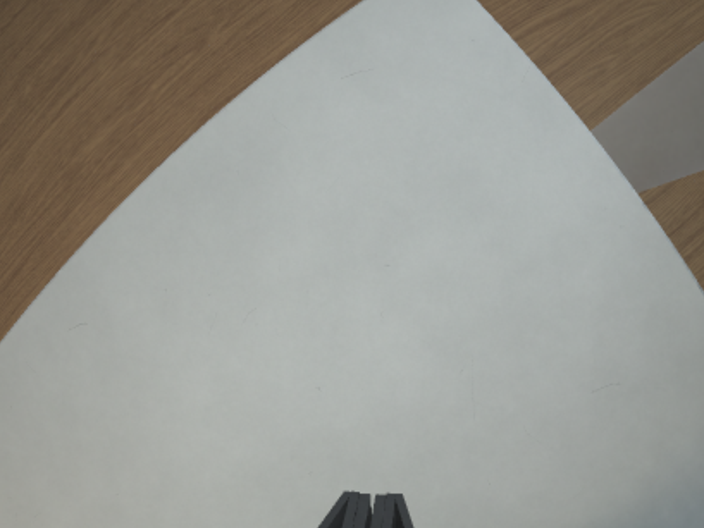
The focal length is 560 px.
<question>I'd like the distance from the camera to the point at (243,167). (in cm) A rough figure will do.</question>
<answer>21 cm, roughly.</answer>
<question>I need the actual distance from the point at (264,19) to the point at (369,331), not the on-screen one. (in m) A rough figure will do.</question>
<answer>The distance is about 1.05 m.</answer>
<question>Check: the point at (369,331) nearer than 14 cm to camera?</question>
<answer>no</answer>
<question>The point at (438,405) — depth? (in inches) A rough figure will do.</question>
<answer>Roughly 8 in.</answer>
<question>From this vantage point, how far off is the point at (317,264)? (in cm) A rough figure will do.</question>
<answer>21 cm or so.</answer>
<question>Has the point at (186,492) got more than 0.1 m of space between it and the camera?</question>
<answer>yes</answer>
